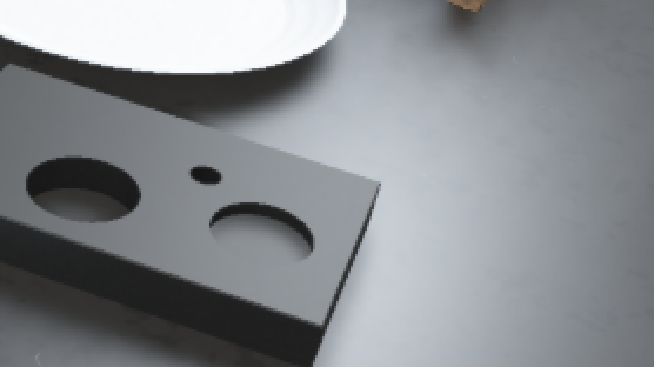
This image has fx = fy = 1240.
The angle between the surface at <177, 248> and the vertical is 90 degrees.
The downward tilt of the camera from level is 32 degrees.
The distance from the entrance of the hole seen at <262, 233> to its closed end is 0.4 cm.
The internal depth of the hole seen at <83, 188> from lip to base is 1.1 cm.
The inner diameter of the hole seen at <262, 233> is 2.8 cm.
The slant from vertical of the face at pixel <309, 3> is 66 degrees.
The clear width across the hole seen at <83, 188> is 3.1 cm.
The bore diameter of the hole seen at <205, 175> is 0.9 cm.
